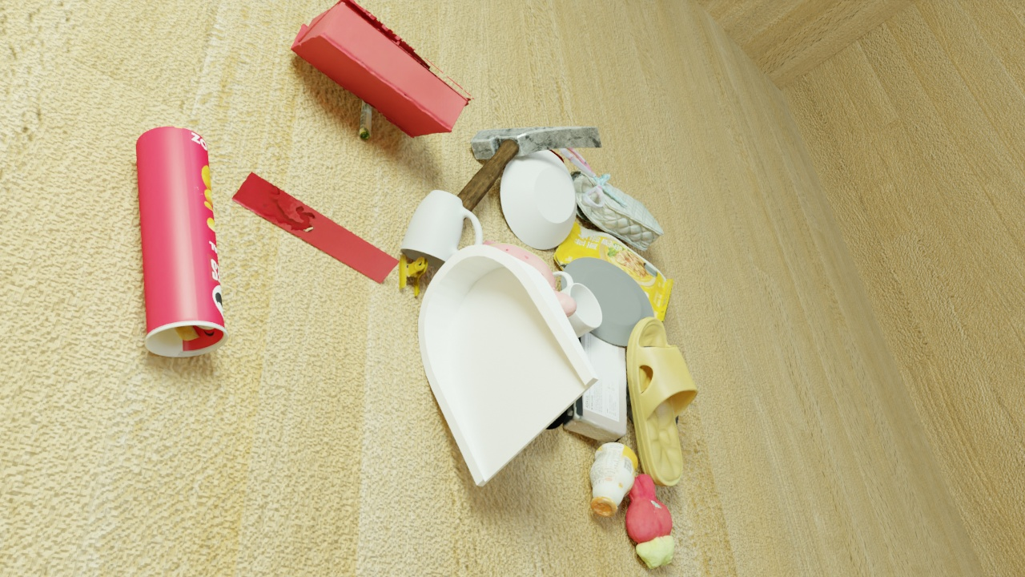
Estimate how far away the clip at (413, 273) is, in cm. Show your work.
Edges: (414, 259), (414, 296)
True span ≈ 4.8 cm
Span in pixels = 296 − 259 = 37 px
Focal length ≈ 730 px
Distance = focal length × true span ÷ span in pixels = 730 × 4.8 ÷ 37 = 94.7 cm
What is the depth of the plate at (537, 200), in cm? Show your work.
Edges: (542, 150), (541, 250)
True span ≈ 16.6 cm
Span in pixels = √((542 − 541)² + (250 − 150)²) = 100 px
Distance = focal length × true span ÷ span in pixels = 730 × 16.6 ÷ 100 = 121.2 cm
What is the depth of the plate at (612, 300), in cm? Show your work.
Edges: (586, 257), (625, 347)
True span ≈ 15.9 cm
Span in pixels = √((625 − 586)² + (347 − 257)²) = 98 px
Distance = focal length × true span ÷ span in pixels = 730 × 15.9 ÷ 98 = 118.4 cm
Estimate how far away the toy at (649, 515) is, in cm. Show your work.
Edges: (634, 480), (670, 561)
True span ≈ 12.9 cm
Span in pixels = √((670 − 634)² + (561 − 480)²) = 89 px
Distance = focal length × true span ÷ span in pixels = 730 × 12.9 ÷ 89 = 105.8 cm
